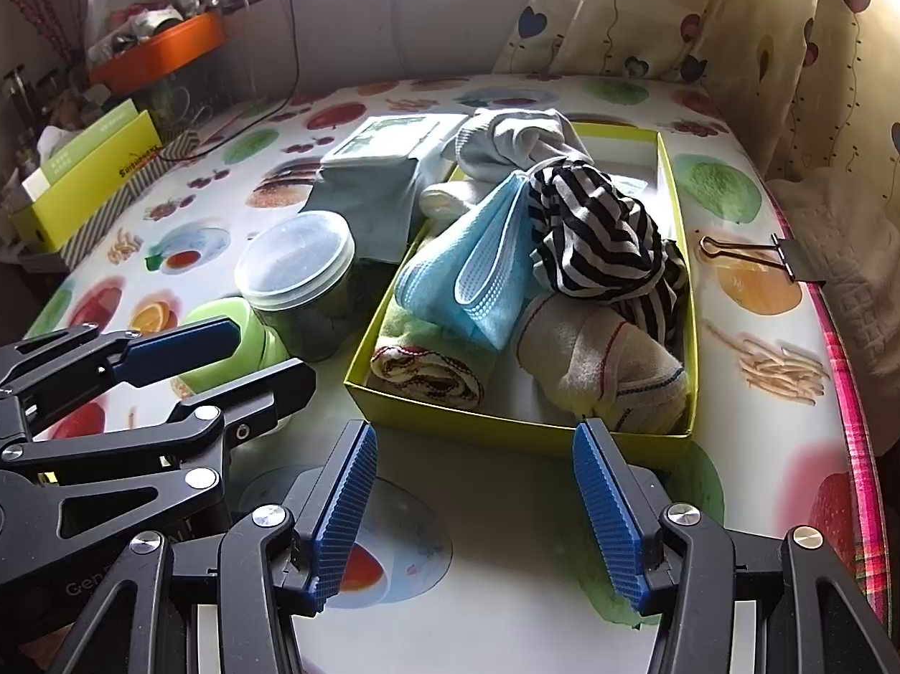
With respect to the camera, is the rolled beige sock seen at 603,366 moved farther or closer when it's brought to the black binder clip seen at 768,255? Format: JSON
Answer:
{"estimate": "farther"}
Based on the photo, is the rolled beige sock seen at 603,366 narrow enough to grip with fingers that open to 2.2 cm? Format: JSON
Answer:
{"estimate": false}
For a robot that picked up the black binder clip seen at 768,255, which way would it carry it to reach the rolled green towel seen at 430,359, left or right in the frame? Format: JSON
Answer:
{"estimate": "left"}
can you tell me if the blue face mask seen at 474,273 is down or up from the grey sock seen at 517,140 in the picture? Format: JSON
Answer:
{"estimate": "down"}
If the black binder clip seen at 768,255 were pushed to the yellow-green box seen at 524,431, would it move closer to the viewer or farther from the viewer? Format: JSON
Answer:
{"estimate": "closer"}
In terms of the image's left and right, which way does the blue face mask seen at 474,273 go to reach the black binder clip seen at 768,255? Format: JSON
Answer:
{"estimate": "right"}
